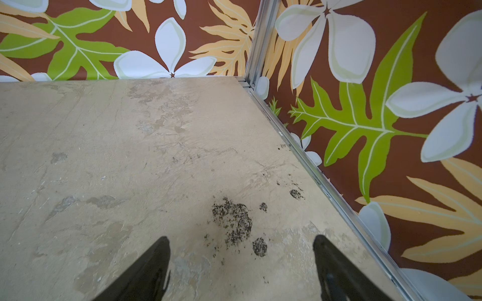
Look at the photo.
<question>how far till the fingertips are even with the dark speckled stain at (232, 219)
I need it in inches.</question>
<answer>3.7</answer>
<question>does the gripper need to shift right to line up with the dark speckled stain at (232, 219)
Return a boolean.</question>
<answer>False</answer>
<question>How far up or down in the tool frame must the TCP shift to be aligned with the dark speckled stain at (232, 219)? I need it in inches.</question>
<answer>down 3.2</answer>
